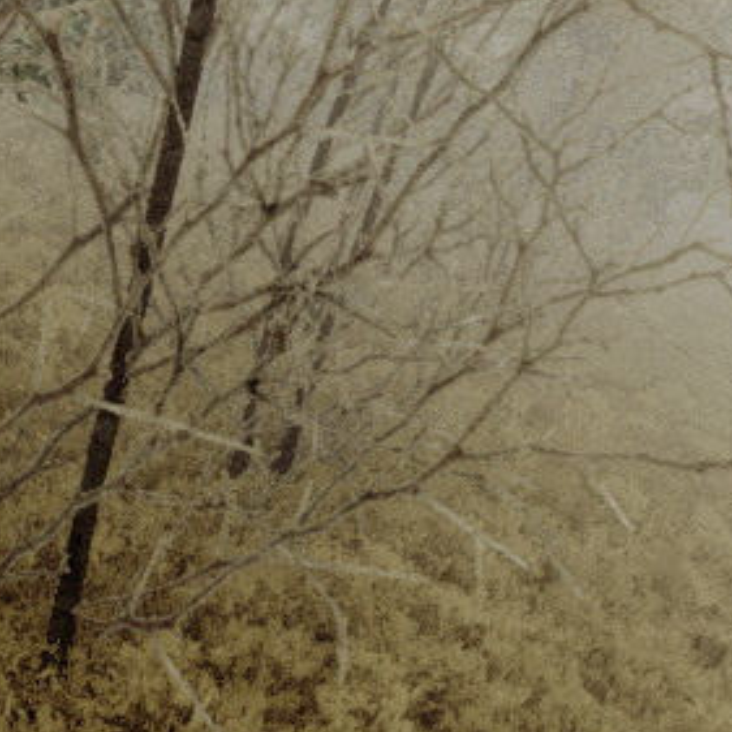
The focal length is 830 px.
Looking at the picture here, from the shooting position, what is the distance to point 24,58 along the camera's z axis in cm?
412

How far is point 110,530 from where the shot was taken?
5793 millimetres

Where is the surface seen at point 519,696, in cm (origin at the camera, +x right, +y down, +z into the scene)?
(102, 221, 577)

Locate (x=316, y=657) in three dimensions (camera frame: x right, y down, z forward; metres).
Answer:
(-0.34, 1.94, 5.68)

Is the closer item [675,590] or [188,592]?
[188,592]

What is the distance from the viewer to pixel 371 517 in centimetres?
727

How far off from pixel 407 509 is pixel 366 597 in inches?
64.0

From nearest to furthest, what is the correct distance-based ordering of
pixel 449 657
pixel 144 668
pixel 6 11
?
pixel 6 11
pixel 144 668
pixel 449 657

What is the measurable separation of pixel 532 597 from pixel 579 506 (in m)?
1.81

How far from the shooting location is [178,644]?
206 inches

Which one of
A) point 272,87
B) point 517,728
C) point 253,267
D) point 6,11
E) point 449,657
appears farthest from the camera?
point 272,87

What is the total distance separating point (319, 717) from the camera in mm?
5045

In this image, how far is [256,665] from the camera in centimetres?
525

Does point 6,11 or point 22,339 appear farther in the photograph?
point 22,339

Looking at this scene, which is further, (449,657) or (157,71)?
(449,657)

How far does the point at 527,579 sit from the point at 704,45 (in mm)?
6034

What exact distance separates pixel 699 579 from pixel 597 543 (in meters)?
0.91

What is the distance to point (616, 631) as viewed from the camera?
6.49 metres

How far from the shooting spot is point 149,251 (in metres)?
3.46

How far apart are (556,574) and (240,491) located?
307 cm

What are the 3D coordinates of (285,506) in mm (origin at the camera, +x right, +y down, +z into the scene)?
(-675, 1138, 6872)

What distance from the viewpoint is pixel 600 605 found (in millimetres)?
7183
